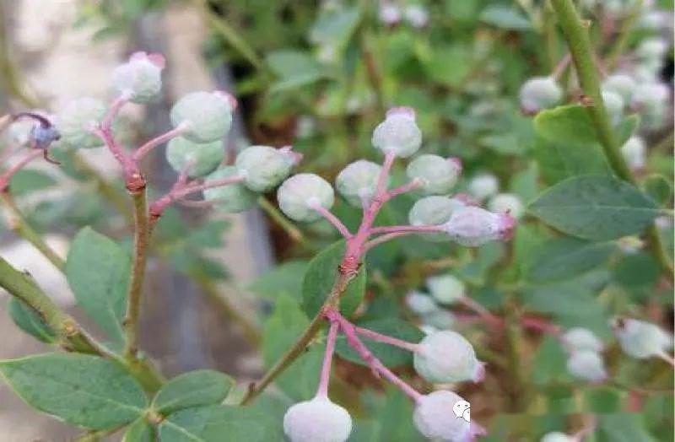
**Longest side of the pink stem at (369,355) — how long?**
roughly 0.8 inches

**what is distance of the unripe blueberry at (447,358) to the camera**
roughly 8.8 inches

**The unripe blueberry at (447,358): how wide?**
roughly 0.3 inches

